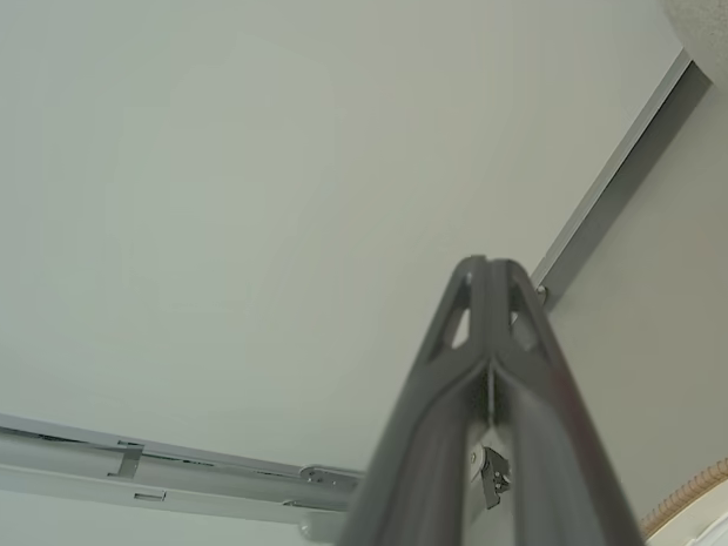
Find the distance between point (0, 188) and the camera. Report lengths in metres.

0.655

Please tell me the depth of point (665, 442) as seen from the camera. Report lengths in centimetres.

57.4

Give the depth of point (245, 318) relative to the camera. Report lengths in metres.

0.778

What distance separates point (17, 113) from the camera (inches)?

24.0

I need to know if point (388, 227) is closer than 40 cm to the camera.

nope

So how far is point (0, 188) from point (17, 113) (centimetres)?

8.9

